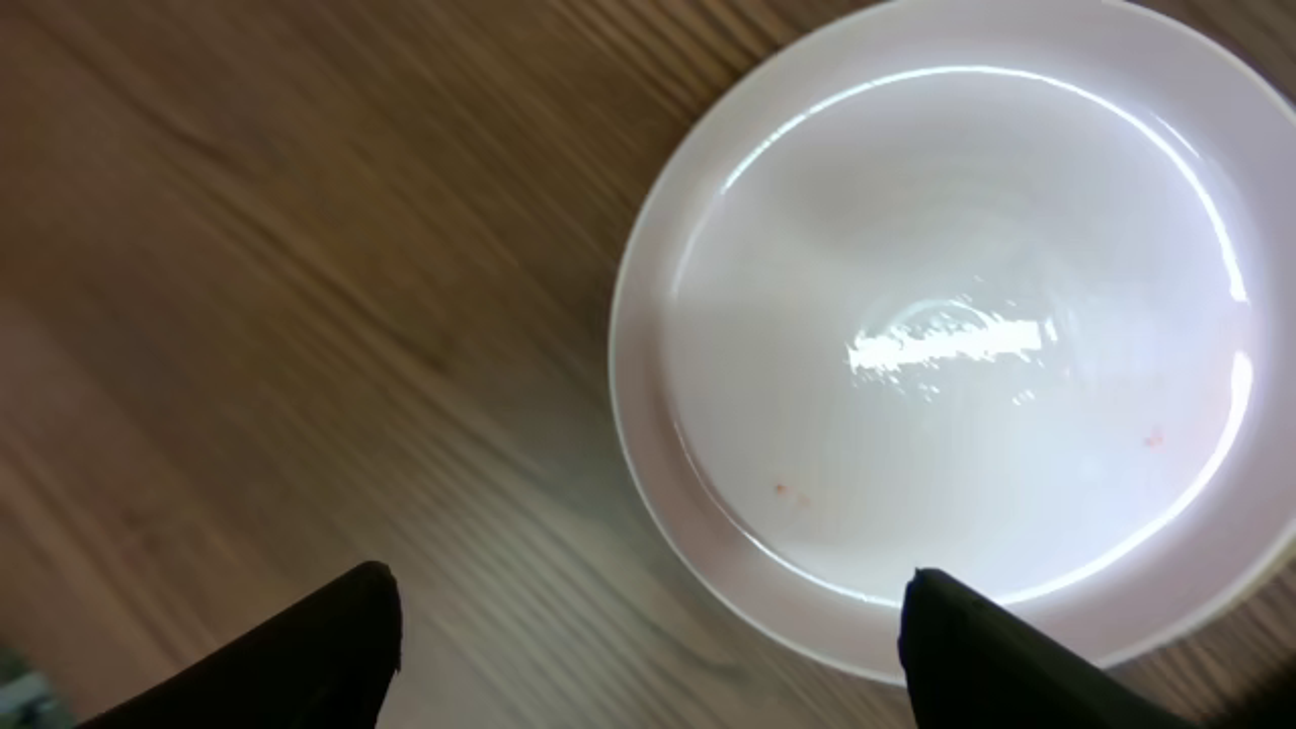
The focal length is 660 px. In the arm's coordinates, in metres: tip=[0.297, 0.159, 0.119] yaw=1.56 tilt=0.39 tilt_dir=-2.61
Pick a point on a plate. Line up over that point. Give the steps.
Plate: pixel (952, 312)
Where the gripper would land: (726, 422)
Offset right in the picture ≈ 0.067 m
Offset up in the picture ≈ 0.037 m
Picture right, in the arm's axes = (cos(yaw), sin(yaw)) = (cos(1.56), sin(1.56)) = (0.011, 1.000)
Picture up, in the arm's axes = (-sin(yaw), cos(yaw)) = (-1.000, 0.011)
Move = offset right × picture right + offset up × picture up = 0.067 × (0.011, 1.000) + 0.037 × (-1.000, 0.011) = (-0.036, 0.067) m
Target = tip + move = (0.297, 0.159) + (-0.036, 0.067) = (0.261, 0.226) m
Length of the move = √((-0.036)² + 0.067²) = 0.076 m
Already lined up (within 0.02 m)? 0.076 ≥ 0.02, so no
